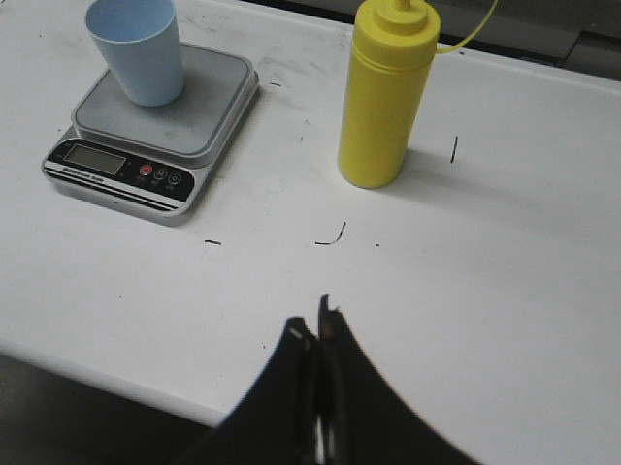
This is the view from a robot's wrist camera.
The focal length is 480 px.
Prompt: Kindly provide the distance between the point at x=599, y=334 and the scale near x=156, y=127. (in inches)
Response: About 16.6 inches

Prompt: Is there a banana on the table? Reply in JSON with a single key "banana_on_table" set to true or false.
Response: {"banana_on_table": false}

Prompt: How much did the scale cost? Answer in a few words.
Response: Can't tell from the photo.

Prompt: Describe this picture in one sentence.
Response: A dark gripper reaches over a white table that holds a light blue cup on a digital scale and a yellow squeeze bottle.

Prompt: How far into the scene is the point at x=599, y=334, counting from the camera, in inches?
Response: About 15.3 inches

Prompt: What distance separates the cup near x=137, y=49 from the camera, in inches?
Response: About 15.5 inches

